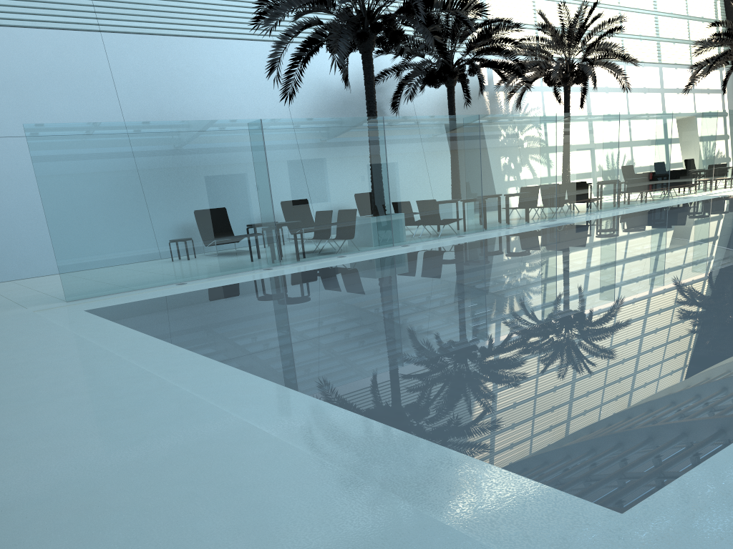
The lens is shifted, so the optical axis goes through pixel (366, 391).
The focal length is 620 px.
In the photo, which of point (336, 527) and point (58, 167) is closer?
point (336, 527)

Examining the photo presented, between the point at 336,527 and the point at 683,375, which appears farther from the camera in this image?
the point at 683,375

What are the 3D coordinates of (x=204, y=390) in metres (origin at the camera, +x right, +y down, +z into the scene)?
(-1.19, 0.00, 4.58)

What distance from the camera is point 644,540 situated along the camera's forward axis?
2271 mm

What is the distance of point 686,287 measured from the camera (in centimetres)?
662

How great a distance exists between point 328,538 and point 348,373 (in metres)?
2.42

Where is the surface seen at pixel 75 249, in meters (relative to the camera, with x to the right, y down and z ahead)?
(-4.61, -2.24, 9.89)

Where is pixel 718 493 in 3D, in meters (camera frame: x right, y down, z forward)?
(1.43, 0.42, 2.53)

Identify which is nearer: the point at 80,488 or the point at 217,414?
the point at 80,488

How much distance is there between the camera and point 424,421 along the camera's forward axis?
3634 millimetres

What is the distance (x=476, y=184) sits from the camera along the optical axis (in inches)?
583

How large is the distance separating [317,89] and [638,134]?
9746 millimetres

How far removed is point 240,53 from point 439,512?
1891 centimetres

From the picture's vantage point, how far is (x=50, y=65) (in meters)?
15.2

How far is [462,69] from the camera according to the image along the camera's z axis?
61.1ft

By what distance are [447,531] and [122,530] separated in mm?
1364

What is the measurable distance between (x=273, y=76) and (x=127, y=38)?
165 inches

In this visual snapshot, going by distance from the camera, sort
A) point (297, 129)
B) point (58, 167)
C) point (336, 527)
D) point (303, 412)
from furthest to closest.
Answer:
point (297, 129) > point (58, 167) > point (303, 412) > point (336, 527)

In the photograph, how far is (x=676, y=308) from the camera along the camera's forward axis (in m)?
5.75

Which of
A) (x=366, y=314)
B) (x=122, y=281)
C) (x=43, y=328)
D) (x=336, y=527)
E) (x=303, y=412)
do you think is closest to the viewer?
(x=336, y=527)

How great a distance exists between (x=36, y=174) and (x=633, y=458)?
9.64 metres

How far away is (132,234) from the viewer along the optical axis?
1036cm

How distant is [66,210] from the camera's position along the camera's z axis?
31.9 ft
